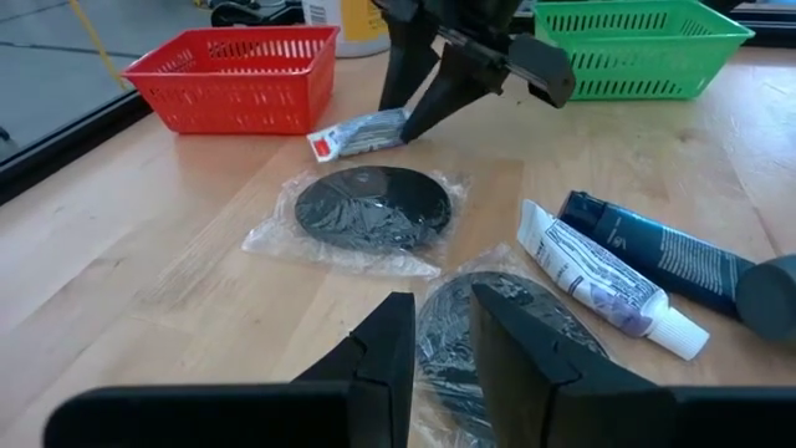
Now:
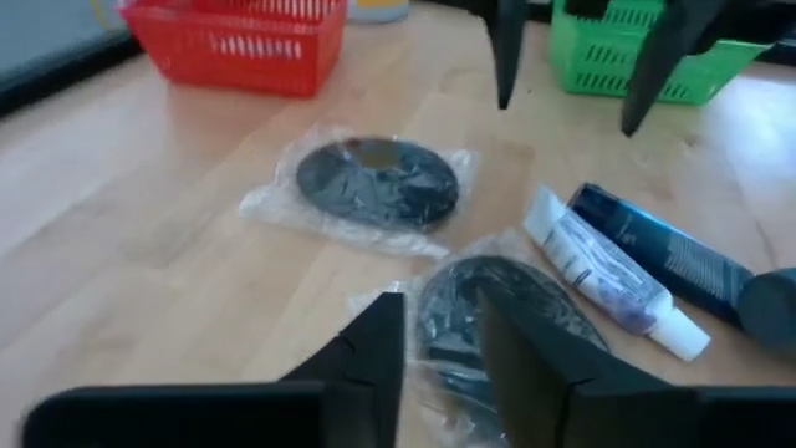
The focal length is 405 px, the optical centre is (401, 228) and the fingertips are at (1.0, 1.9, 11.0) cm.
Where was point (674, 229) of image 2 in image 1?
[666, 228]
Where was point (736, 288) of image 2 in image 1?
[735, 281]
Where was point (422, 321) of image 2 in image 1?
[418, 342]
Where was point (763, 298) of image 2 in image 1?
[758, 289]
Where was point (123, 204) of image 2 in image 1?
[137, 255]
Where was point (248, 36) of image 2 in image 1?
[244, 84]
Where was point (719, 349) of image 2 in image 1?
[720, 345]
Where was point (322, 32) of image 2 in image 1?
[313, 71]
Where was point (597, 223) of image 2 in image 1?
[586, 229]
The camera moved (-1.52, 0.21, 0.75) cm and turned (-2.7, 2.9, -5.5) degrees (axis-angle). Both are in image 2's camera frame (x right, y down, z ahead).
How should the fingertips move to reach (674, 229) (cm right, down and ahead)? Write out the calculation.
Same point in image 1: (666, 228)
Lens distortion: small
With the camera's turn undone = (666, 228) rotated by (2.7, -2.9, 5.5) degrees = (637, 233)
Shift in x = 637 − 674 = -37 px
Pixels from centre = 637 − 401 = 236 px
Depth = (focal length × move right − pixels from centre × move ahead) / shift = (405 × (-1.52) − 236 × 0.75) / (-37) = (-615.6 − 177) / (-37) = -792.6 / (-37) = 21.4 cm
Right of the camera ≈ 14.7 cm
Down from the camera ≈ 0.1 cm
From the fingertips = (right, down, depth) − fingertips = (14.7, 0.1, 21.4) − (1.0, 1.9, 11.0) = (13.7, -1.8, 10.4) cm
Between the fingers? no
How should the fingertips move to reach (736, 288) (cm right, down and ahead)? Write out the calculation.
Same point in image 1: (735, 281)
Lens distortion: small
With the camera's turn undone = (735, 281) rotated by (2.7, -2.9, 5.5) degrees = (695, 289)
Shift in x = 695 − 736 = -41 px
Pixels from centre = 695 − 401 = 294 px
Depth = (focal length × move right − pixels from centre × move ahead) / shift = (405 × (-1.52) − 294 × 0.75) / (-41) = (-615.6 − 220.5) / (-41) = -836.1 / (-41) = 20.4 cm
Right of the camera ≈ 17.2 cm
Down from the camera ≈ 3.1 cm
From the fingertips = (right, down, depth) − fingertips = (17.2, 3.1, 20.4) − (1.0, 1.9, 11.0) = (16.2, 1.2, 9.4) cm
Between the fingers? no
